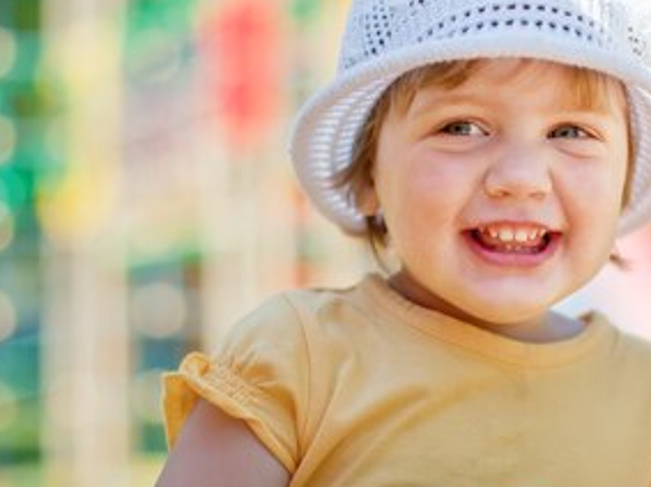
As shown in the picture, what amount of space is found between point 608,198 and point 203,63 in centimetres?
655

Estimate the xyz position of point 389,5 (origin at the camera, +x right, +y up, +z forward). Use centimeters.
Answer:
(6, 21, 157)

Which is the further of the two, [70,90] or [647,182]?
[70,90]

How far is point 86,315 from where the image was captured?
30.5ft

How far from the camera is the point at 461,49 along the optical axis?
149cm

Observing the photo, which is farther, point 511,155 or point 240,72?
point 240,72

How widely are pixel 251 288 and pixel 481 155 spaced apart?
5.47 m

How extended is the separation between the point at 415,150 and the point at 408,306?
0.52ft

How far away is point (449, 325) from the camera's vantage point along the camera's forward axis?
5.31ft

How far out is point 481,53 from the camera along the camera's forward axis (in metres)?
1.49

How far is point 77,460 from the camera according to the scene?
370 inches

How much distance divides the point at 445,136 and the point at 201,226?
24.7ft

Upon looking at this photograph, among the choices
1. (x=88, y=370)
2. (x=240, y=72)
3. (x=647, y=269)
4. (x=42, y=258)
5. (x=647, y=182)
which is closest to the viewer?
(x=647, y=182)

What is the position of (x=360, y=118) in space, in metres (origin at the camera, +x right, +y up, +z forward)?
(0.03, 0.12, 1.69)

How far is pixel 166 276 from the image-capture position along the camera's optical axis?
11.7 meters

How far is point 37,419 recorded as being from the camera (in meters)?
14.1

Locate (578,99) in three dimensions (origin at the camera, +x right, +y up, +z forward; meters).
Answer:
(0.22, 0.13, 1.56)

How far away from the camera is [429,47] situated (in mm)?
1499

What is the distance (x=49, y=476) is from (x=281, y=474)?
29.3 feet

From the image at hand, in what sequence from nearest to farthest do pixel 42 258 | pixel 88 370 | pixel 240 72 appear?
pixel 240 72, pixel 88 370, pixel 42 258

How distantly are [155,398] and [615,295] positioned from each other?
25.2 feet

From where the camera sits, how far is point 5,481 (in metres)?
10.2

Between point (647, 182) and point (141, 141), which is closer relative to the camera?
point (647, 182)
